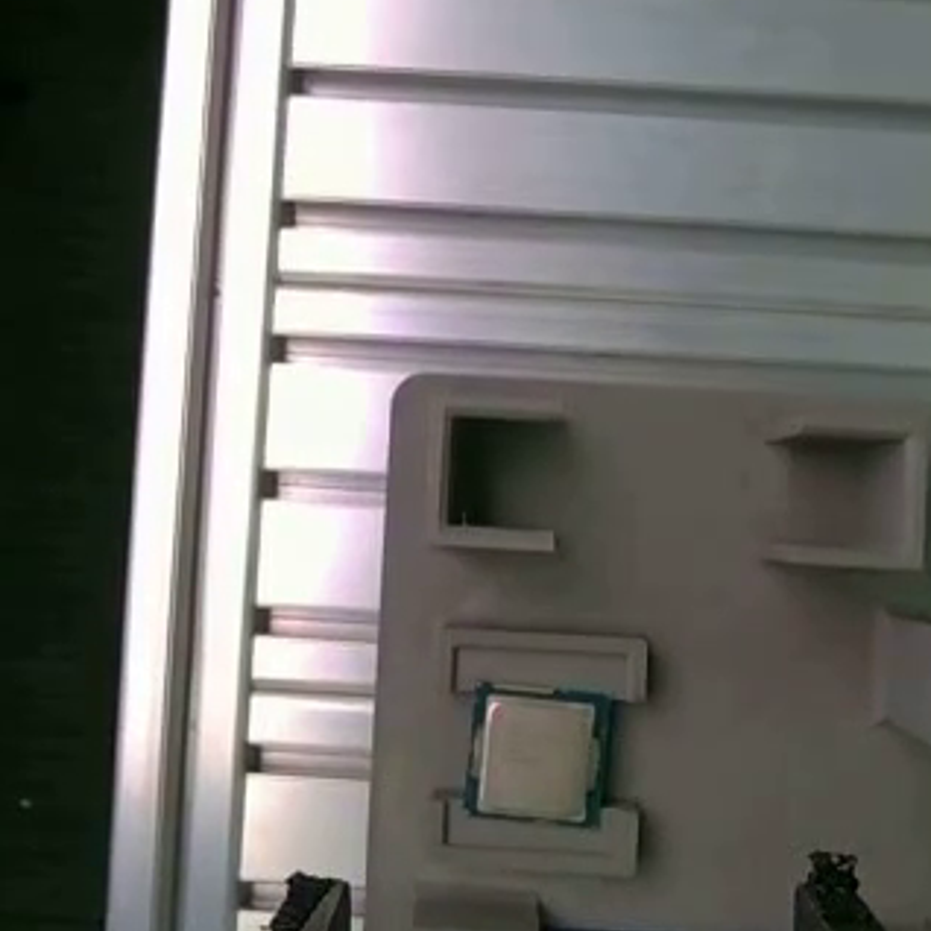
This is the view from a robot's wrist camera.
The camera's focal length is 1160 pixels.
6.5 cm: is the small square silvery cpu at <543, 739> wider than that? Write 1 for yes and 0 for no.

0

